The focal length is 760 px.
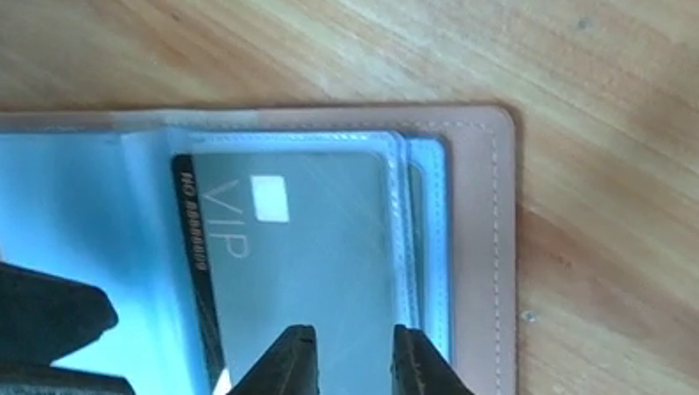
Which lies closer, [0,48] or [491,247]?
[491,247]

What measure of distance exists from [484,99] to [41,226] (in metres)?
0.12

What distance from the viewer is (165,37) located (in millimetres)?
186

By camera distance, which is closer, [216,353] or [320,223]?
[320,223]

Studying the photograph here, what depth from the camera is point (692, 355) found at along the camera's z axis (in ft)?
0.52

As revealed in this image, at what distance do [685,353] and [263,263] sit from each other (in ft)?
0.32

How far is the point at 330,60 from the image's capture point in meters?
0.17

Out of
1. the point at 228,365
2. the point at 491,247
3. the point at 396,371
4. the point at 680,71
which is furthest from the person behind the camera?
the point at 228,365

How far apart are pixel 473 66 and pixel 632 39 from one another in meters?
0.03

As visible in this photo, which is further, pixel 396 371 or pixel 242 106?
pixel 242 106

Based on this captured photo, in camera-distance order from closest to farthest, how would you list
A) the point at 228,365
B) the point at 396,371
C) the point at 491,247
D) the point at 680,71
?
the point at 396,371
the point at 680,71
the point at 491,247
the point at 228,365

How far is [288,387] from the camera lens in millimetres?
108

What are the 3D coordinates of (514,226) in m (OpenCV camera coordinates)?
(0.036, 0.007, 0.165)

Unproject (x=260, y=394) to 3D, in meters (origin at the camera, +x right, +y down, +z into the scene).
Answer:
(-0.012, 0.028, 0.104)

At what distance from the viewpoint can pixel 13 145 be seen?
0.678 feet

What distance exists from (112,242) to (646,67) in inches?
5.30

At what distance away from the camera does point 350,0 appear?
0.540 feet

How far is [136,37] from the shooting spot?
0.19 meters

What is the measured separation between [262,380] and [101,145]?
103mm

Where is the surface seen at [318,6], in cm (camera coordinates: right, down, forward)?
(-0.7, -4.1, 16.8)

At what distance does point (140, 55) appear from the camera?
19.0cm

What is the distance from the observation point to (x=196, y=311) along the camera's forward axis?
0.635ft
